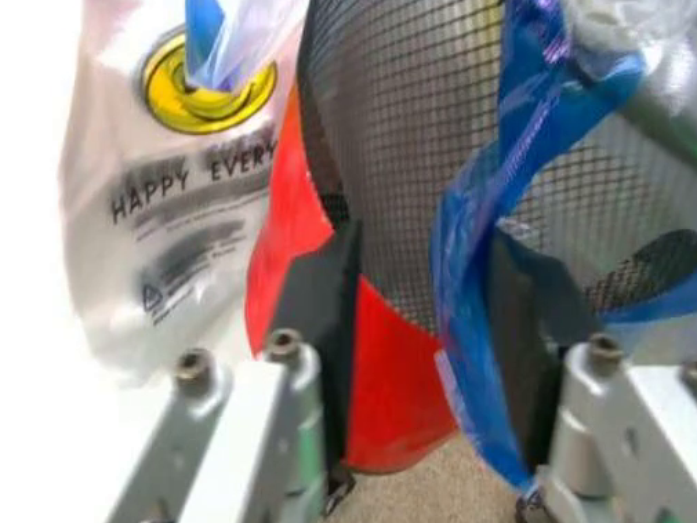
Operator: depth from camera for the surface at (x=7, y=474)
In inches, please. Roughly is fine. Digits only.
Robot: 15
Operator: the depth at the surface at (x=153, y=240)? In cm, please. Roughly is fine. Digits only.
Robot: 40
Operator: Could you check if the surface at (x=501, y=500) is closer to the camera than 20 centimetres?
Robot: No
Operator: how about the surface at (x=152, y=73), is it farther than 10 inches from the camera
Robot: Yes
